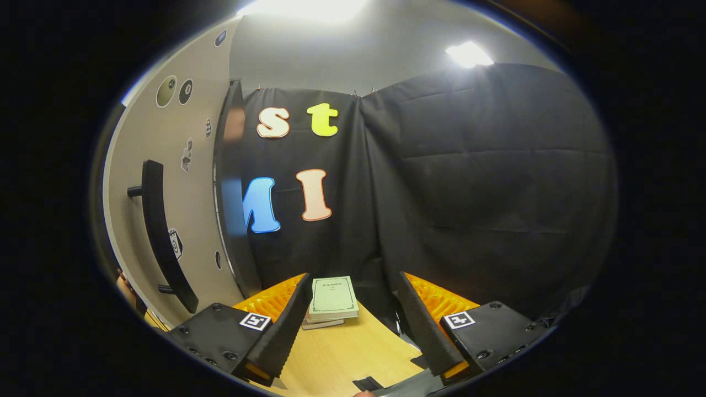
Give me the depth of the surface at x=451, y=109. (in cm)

approximately 66 cm

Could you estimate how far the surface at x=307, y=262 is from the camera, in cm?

approximately 83 cm

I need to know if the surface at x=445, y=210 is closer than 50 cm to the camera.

no

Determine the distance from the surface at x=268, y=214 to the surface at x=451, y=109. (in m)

approximately 1.05 m

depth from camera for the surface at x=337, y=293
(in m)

approximately 0.58 m

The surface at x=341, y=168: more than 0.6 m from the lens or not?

yes

